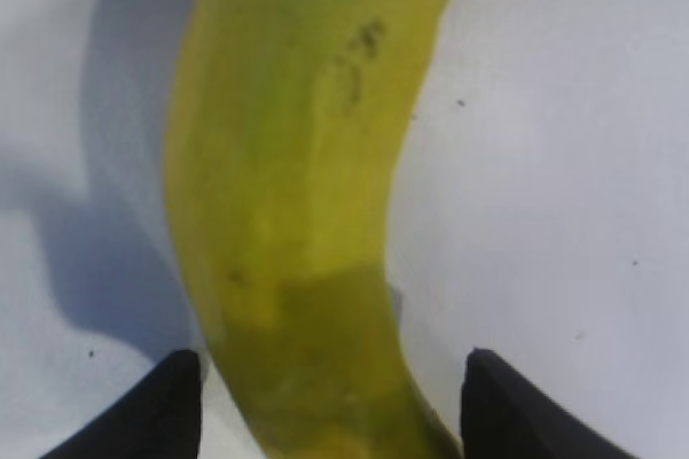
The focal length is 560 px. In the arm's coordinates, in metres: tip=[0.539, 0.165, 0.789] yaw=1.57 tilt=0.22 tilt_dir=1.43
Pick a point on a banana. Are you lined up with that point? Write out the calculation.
Banana: pixel (299, 249)
Where the gripper would land: (333, 391)
Offset right in the picture ≈ -0.011 m
Offset up in the picture ≈ 0.044 m
Picture right, in the arm's axes = (cos(yaw), sin(yaw)) = (cos(1.57), sin(1.57)) = (0.001, 1.000)
Picture up, in the arm's axes = (-sin(yaw), cos(yaw)) = (-1.000, 0.001)
Move = offset right × picture right + offset up × picture up = -0.011 × (0.001, 1.000) + 0.044 × (-1.000, 0.001) = (-0.044, -0.011) m
Target = tip + move = (0.539, 0.165) + (-0.044, -0.011) = (0.495, 0.154) m
Distance to move = √((-0.044)² + (-0.011)²) = 0.045 m
Lined up (within 0.02 m)? 0.045 ≥ 0.02, so no
